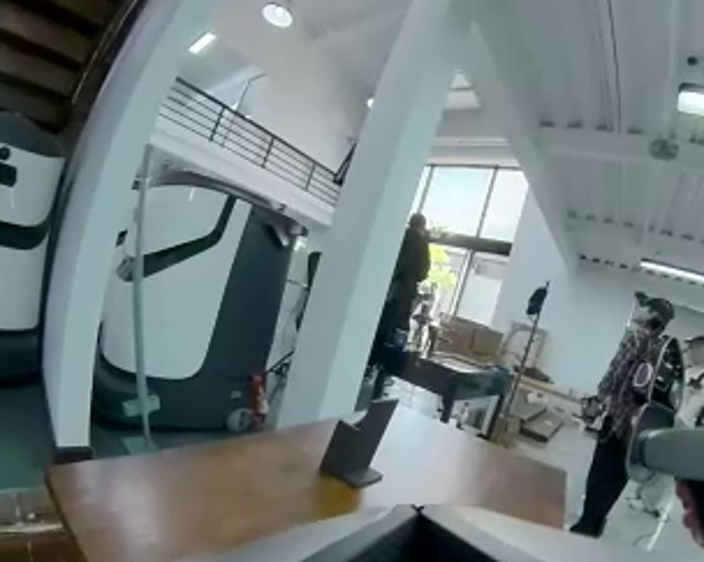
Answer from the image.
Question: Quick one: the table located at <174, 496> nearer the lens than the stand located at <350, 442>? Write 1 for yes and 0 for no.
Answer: 1

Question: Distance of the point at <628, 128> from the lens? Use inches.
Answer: Approximately 78 in.

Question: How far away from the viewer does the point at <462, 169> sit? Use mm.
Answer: Its depth is about 6393 mm.

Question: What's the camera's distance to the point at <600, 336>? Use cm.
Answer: About 438 cm.

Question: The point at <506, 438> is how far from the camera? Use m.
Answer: Close to 3.01 m.

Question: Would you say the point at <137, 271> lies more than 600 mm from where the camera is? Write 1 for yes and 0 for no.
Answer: 1

